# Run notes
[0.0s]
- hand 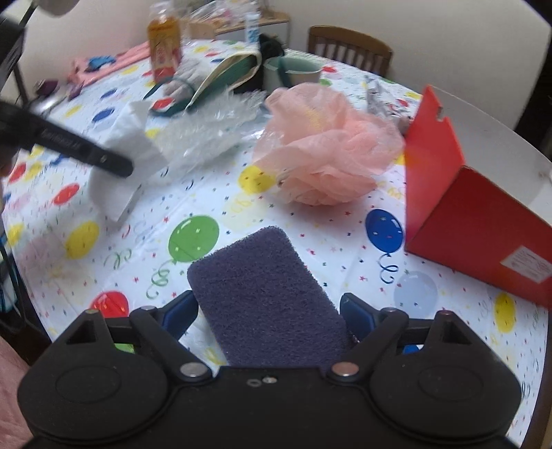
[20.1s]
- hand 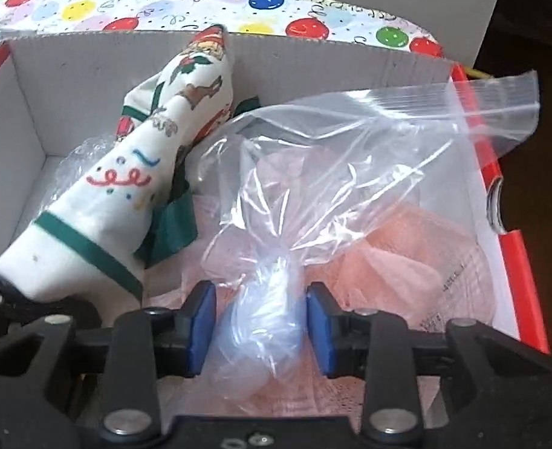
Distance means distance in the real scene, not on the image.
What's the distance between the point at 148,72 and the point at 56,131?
Approximately 3.6 inches.
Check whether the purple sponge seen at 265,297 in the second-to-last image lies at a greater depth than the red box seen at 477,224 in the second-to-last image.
nope
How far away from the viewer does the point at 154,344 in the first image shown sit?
Somewhere near 2.6 inches.
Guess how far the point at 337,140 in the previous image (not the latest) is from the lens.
About 6.7 inches from the camera.
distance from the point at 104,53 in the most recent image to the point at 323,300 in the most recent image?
7.9 inches or so.
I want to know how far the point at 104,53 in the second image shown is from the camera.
The point at 104,53 in the second image shown sits about 9.2 inches away.
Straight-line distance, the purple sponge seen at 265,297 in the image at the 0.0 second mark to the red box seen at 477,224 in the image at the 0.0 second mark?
Straight line: 6.9 inches.
